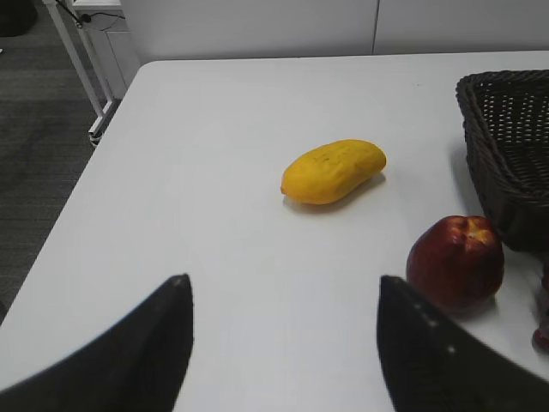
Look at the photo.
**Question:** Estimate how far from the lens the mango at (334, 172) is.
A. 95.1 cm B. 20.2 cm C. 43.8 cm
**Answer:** C

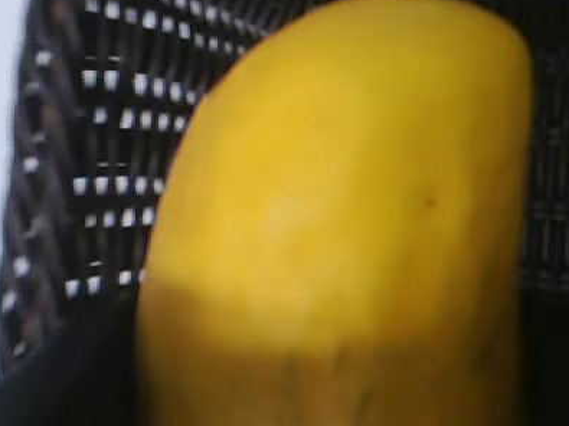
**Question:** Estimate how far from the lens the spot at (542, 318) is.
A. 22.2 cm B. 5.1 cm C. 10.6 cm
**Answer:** C

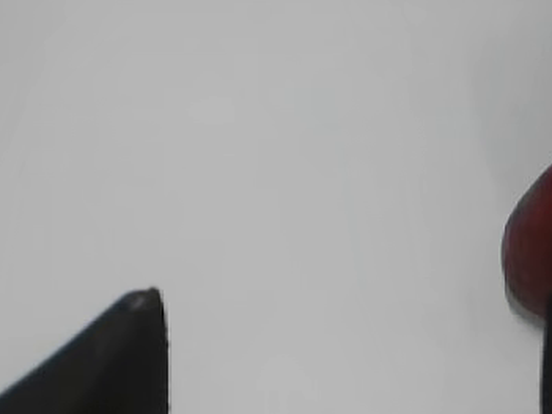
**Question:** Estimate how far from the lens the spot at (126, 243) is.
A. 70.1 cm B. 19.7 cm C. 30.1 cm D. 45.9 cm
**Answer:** D

